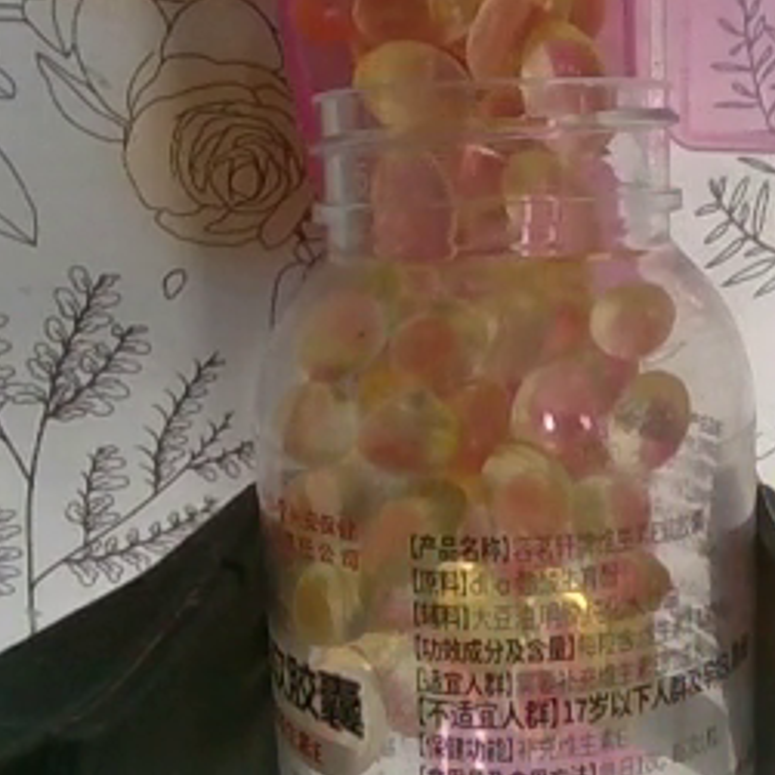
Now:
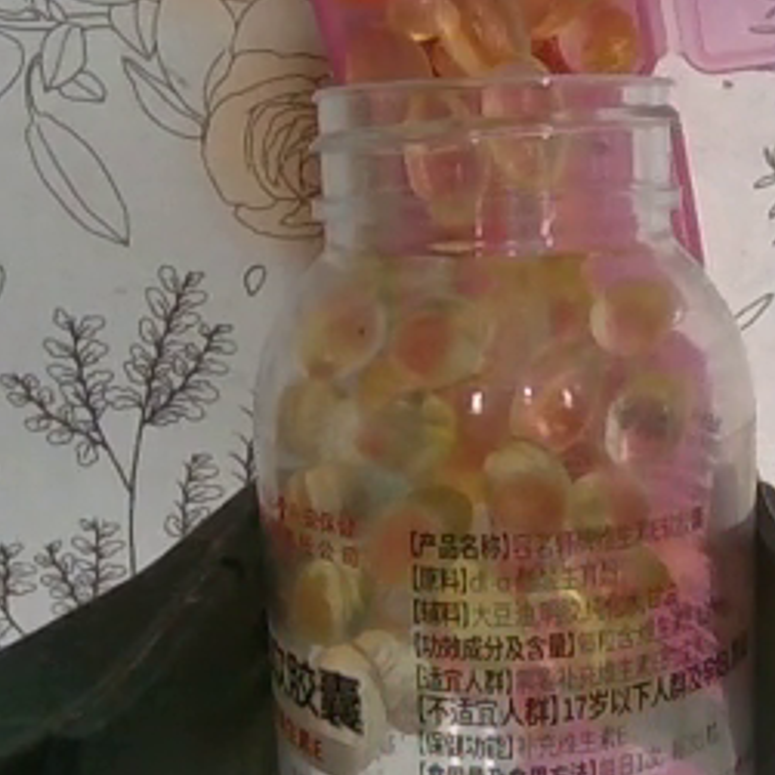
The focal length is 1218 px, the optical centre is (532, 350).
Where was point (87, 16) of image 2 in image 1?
out of view
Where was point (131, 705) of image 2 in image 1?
on the gripper
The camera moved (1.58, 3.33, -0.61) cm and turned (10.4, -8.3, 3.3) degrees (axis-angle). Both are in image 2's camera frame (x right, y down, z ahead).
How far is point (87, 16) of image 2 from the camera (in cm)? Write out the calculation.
In image 1: out of view, so can't triangulate
Estimated depth ≈ 15.7 cm
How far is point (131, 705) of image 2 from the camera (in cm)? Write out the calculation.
In image 1: it moves with the camera, so can't triangulate
Estimated depth ≈ 8.3 cm
